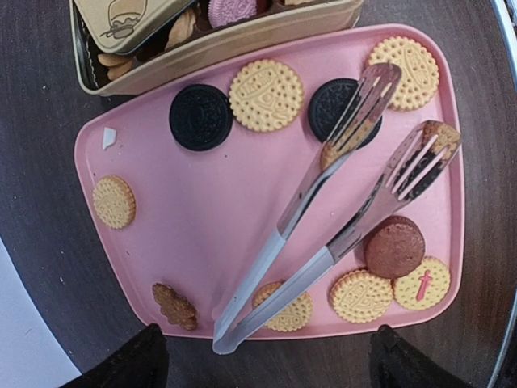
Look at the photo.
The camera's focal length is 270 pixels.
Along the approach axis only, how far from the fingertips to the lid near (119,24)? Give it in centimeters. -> around 8.2 centimeters
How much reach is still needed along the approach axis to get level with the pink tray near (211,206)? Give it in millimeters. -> around 121 millimeters
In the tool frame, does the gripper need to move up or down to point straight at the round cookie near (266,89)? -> up
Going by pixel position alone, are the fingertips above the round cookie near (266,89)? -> no
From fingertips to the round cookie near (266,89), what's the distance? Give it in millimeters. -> around 140 millimeters
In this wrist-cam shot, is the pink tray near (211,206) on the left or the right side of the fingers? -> left
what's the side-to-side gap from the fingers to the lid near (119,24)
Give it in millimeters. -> left: 84 millimeters
